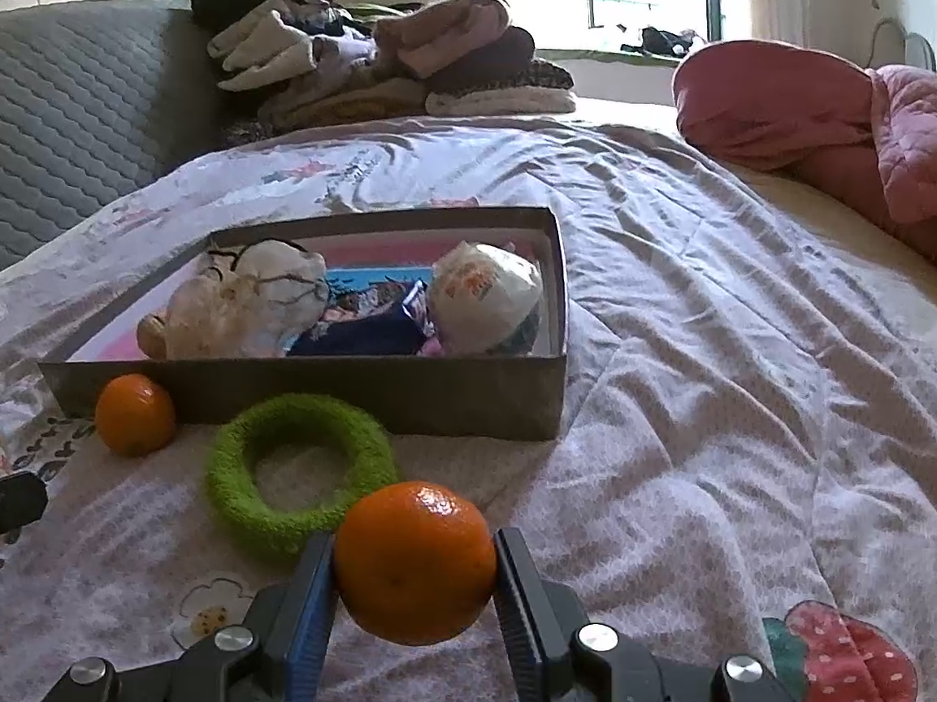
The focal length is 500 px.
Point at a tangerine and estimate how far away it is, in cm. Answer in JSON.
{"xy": [411, 552], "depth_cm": 10.2}
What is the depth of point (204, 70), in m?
1.120
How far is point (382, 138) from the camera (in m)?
0.769
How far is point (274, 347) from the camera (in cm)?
23.4
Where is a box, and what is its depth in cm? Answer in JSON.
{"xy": [510, 398], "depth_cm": 19.2}
